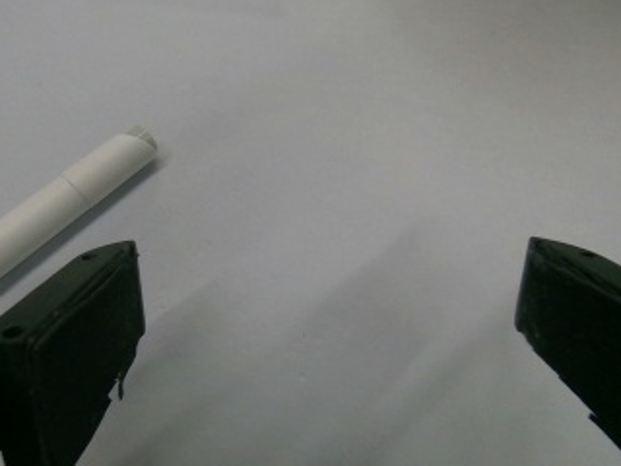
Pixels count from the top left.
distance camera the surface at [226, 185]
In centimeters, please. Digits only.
13.7
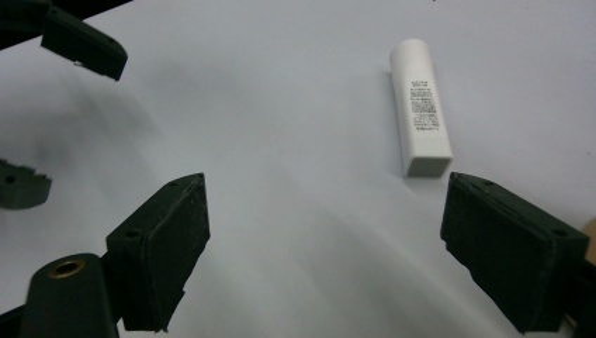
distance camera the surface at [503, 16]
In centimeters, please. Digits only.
23.5
